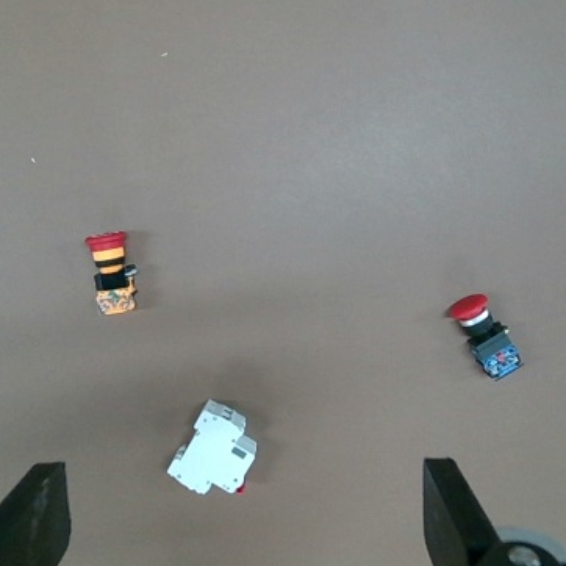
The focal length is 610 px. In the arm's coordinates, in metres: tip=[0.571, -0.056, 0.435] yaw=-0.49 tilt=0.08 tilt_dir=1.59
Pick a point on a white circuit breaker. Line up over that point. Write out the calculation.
White circuit breaker: at (221, 452)
Going straight down, the gripper lands at: (287, 291)
Gap right in the image ≈ -0.065 m
Gap up in the image ≈ -0.152 m
Image right, in the arm's axes = (cos(yaw), sin(yaw)) = (cos(-0.49), sin(-0.49)) = (0.882, -0.471)
Image up, in the arm's axes = (-sin(yaw), cos(yaw)) = (0.471, 0.882)
Move = gap right * image right + gap up * image up = -0.065 * (0.882, -0.471) + (-0.152) * (0.471, 0.882) = (-0.129, -0.103) m
Target = tip + move = (0.571, -0.056) + (-0.129, -0.103) = (0.442, -0.159) m
Length of the move = sqrt((-0.129)^2 + (-0.103)^2) = 0.165 m
Lined up already (within 0.02 m)? 0.165 >= 0.02, so no
